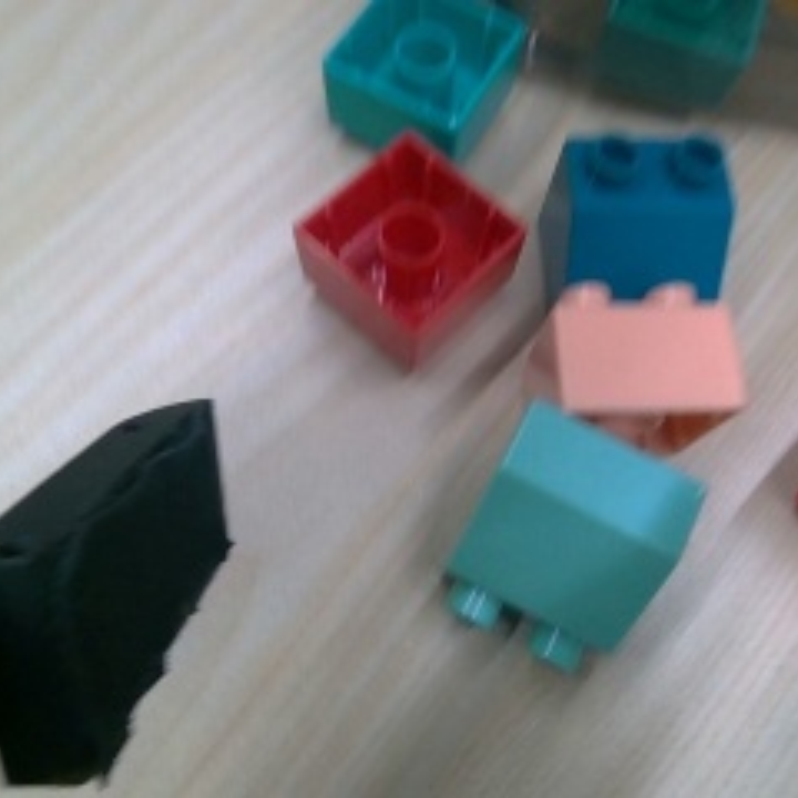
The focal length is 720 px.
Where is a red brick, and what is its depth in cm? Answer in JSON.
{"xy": [410, 247], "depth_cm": 14.4}
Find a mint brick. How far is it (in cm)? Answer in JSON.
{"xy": [576, 530], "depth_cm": 11.5}
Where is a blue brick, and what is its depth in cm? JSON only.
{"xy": [636, 214], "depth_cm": 13.6}
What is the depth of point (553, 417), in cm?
11.7
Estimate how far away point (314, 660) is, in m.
0.13
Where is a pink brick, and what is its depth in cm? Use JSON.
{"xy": [646, 354], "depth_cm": 12.3}
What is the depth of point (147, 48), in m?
0.17
